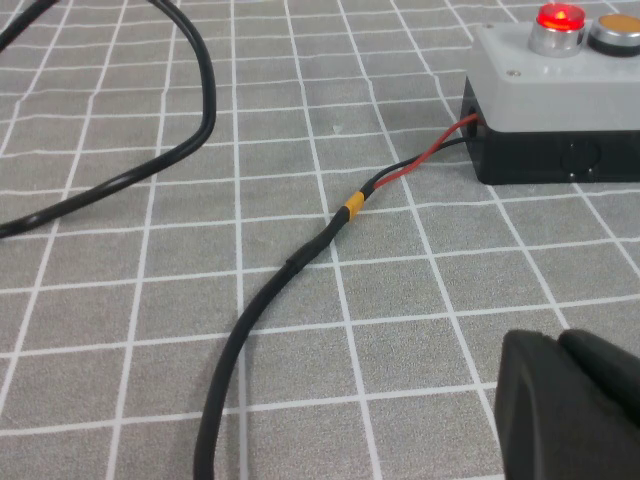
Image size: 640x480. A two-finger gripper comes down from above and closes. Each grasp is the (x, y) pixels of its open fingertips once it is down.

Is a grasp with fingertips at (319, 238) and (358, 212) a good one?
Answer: No

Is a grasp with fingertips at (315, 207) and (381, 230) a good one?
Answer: Yes

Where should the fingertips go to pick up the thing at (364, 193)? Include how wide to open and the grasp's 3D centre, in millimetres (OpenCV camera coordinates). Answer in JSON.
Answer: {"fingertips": [[318, 214], [361, 236]], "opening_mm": 30, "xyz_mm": [14, -12, 321]}

